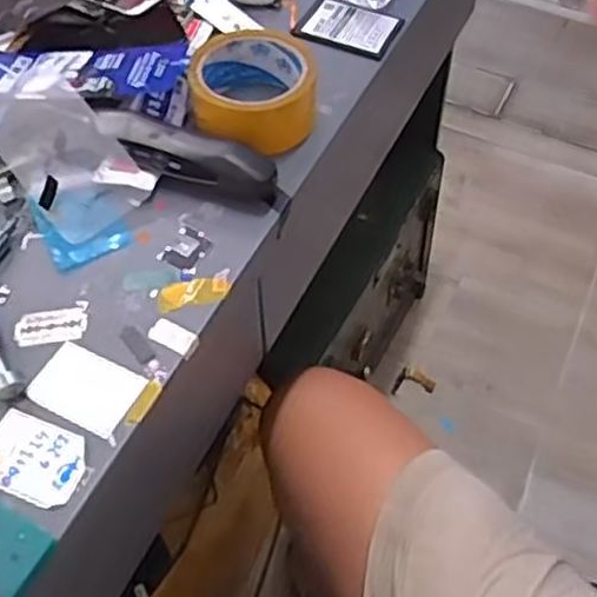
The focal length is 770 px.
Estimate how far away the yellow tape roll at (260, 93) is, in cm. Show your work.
Opposite edges: (187, 91), (317, 91)
Real size ≈ 10.1 cm
Size in pixels = 317 - 187 = 130 px
Depth = focal length × real size / size in pixels = 770 × 10.1 / 130 = 59.8 cm
